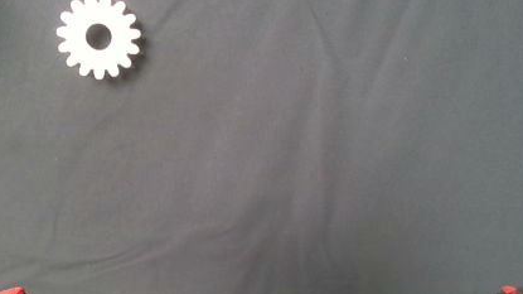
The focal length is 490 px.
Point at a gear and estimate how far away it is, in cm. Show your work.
Pixel: (95, 19)
Opposite edges: (61, 36), (139, 36)
Size in the image = 139 - 61 = 78 px
True size ≈ 5.0 cm
Distance = focal length * true size / size in the image = 490 * 5.0 / 78 = 31.4 cm
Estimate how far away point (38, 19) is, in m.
0.324
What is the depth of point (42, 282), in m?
0.360
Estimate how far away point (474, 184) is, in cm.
37.2
